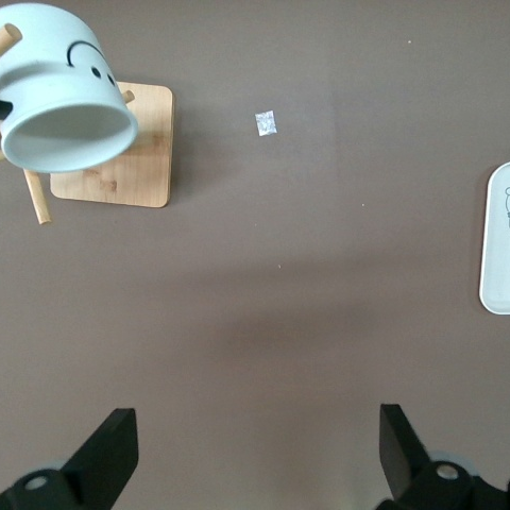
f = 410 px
[request] How far are the fingers' ends from the cup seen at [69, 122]? Reply in plain English.
[reply] Roughly 12.5 inches.
